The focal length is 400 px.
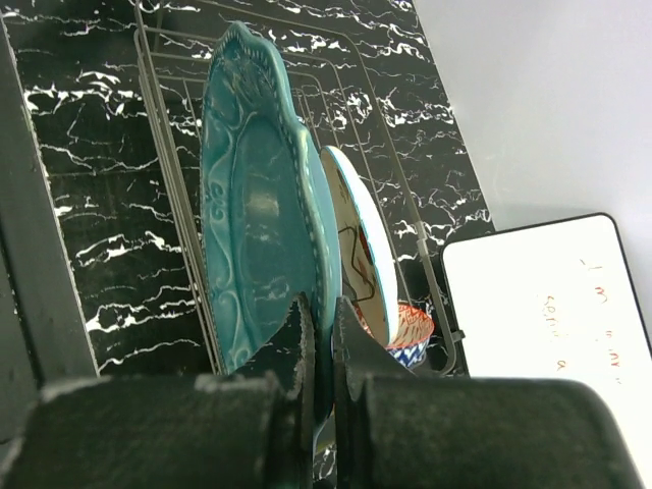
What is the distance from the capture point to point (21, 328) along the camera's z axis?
0.31 m

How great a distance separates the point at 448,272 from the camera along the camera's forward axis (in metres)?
0.59

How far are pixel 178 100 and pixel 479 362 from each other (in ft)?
1.73

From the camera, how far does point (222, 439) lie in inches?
1.20

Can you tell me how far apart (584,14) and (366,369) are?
0.76 metres

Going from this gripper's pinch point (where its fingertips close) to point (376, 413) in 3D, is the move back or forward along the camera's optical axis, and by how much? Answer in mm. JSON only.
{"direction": "back", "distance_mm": 117}

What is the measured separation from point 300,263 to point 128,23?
17.02 inches

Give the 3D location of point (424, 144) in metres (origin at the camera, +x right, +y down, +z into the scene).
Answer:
(0.169, -0.187, 0.713)

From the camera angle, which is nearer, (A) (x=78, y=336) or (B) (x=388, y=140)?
(A) (x=78, y=336)

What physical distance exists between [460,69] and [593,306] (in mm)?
492

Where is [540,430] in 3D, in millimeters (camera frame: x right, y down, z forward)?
(16, 14, 31)

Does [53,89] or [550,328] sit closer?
[53,89]

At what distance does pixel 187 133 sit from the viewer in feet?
1.45

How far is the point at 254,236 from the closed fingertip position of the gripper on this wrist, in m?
0.06

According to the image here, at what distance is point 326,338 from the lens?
0.10 metres

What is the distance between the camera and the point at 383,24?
0.73 meters

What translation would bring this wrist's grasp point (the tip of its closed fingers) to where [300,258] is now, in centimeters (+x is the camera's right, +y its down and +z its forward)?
(-1.0, -1.6, 0.5)

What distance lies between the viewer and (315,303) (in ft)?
0.41

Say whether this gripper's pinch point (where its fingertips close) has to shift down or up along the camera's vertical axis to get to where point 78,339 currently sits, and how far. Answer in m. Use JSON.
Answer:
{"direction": "down", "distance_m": 0.058}

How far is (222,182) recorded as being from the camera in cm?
20.6

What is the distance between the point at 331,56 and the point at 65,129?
0.40m

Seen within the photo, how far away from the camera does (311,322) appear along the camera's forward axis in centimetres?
11.2

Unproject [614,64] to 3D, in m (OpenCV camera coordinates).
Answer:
(0.426, -0.275, 0.590)

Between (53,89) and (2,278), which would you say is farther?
(53,89)

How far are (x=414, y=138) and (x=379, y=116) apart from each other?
0.09 meters

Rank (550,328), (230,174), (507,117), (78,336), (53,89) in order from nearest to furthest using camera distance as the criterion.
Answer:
(230,174), (78,336), (53,89), (550,328), (507,117)

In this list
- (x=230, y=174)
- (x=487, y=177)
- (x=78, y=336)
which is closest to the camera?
(x=230, y=174)
